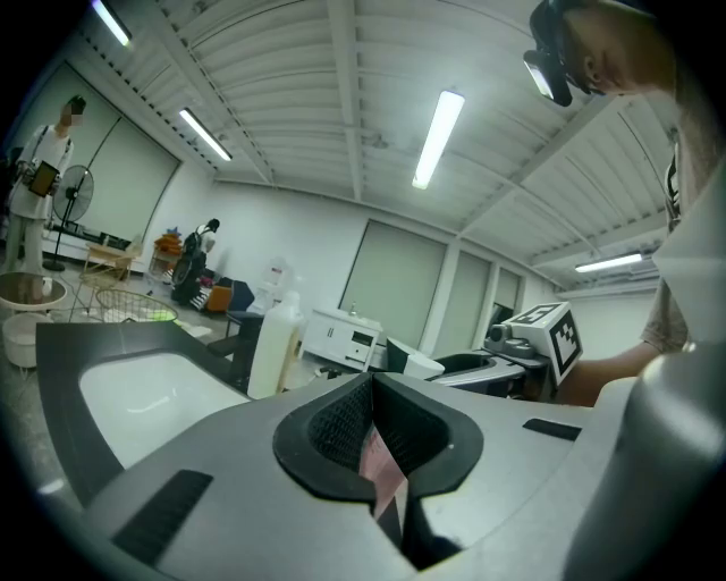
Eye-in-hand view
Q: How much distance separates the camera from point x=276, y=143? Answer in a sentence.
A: The camera is separated from point x=276, y=143 by 205.2 cm.
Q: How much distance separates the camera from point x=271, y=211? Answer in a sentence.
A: The camera is separated from point x=271, y=211 by 306.0 cm.
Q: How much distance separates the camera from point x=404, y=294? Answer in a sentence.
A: The camera is separated from point x=404, y=294 by 312.2 cm.
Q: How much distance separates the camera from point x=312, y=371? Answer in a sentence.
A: The camera is separated from point x=312, y=371 by 203.0 cm.
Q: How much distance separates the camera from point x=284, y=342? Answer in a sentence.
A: The camera is separated from point x=284, y=342 by 32.8 cm.
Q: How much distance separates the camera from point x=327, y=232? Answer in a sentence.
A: The camera is separated from point x=327, y=232 by 309.7 cm.
